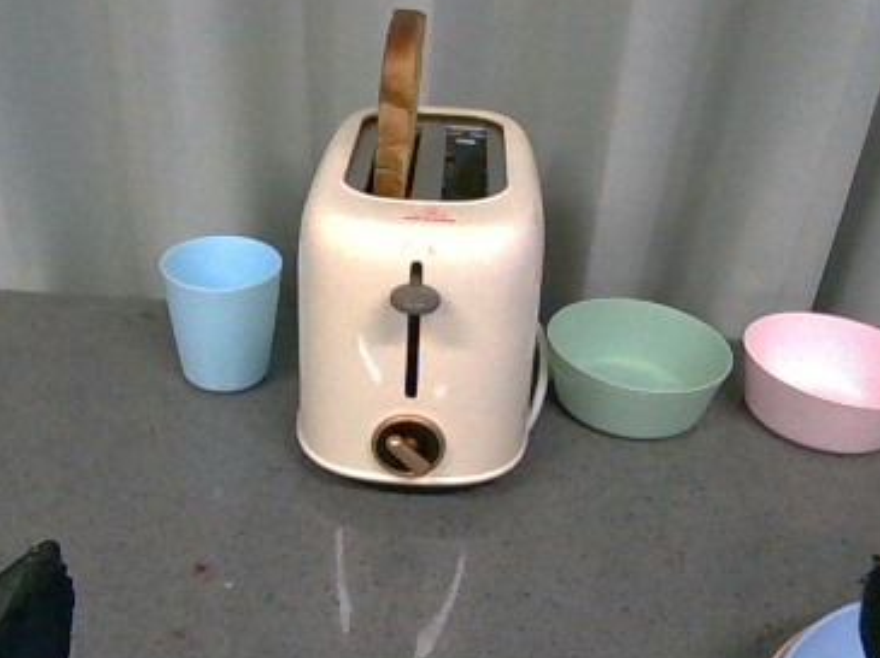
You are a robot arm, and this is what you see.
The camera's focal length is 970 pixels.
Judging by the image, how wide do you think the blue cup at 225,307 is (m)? Around 0.067 m.
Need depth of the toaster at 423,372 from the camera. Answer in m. Around 0.503 m.
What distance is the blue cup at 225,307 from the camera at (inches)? Around 24.1 in.
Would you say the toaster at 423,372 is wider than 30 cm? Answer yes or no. No.
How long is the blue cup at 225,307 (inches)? Around 4.3 in.
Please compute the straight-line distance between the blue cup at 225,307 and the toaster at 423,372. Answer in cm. Around 16.7 cm.
